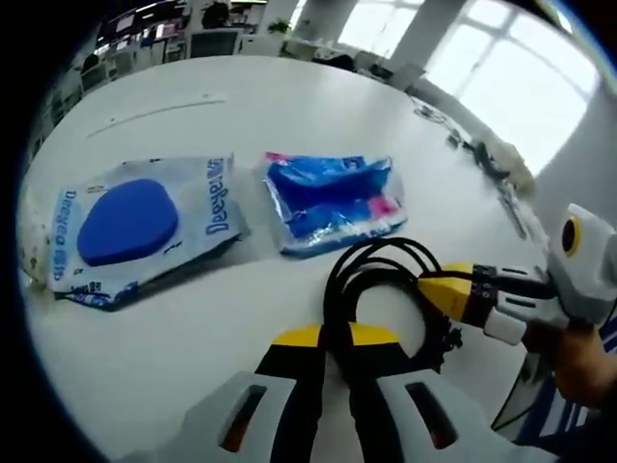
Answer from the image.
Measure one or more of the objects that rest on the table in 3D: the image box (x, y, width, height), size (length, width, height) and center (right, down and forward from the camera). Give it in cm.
blue plastic package: [263, 152, 144, 106], [15.4, 10.0, 3.9], [3.6, -4.3, 18.3] cm

